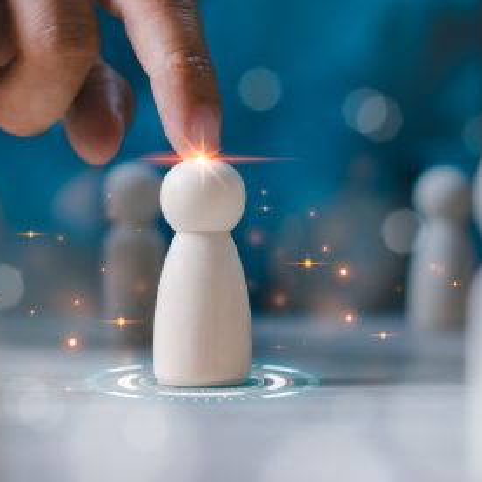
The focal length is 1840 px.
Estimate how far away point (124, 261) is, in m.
0.507
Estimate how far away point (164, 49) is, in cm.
47.6
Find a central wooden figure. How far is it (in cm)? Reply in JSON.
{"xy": [202, 279], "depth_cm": 42.6}
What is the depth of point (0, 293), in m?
0.609
